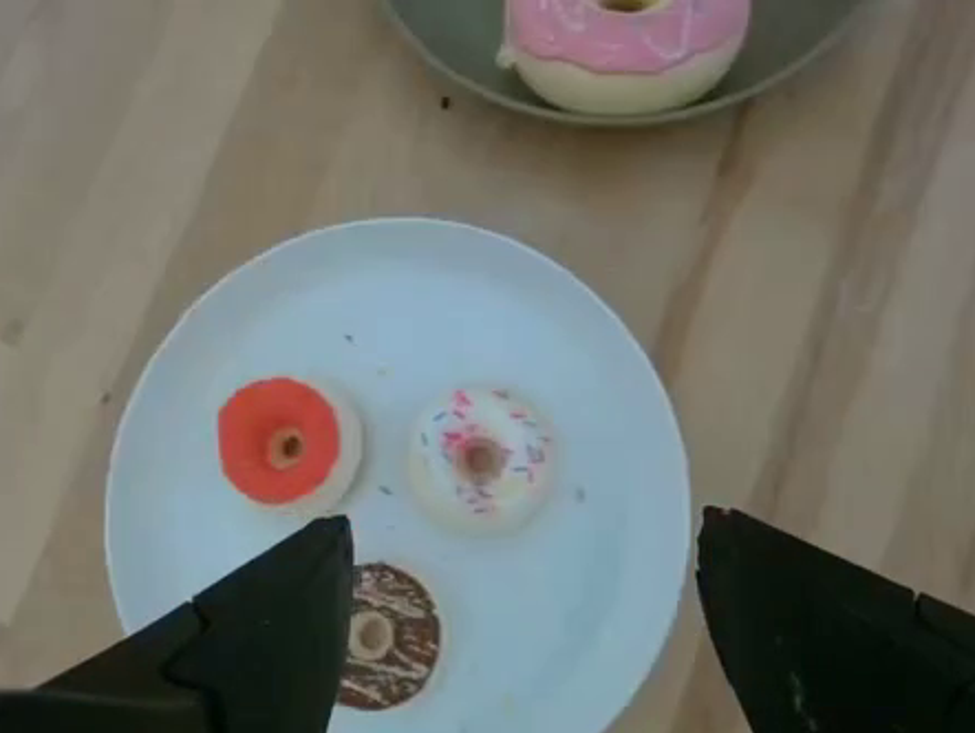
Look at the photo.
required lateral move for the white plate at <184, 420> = left
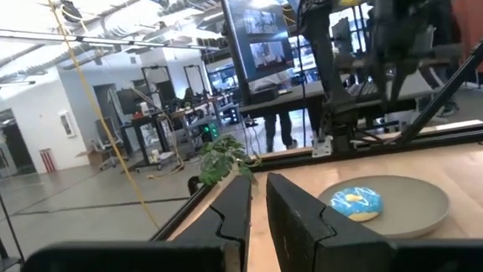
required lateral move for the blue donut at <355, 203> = right
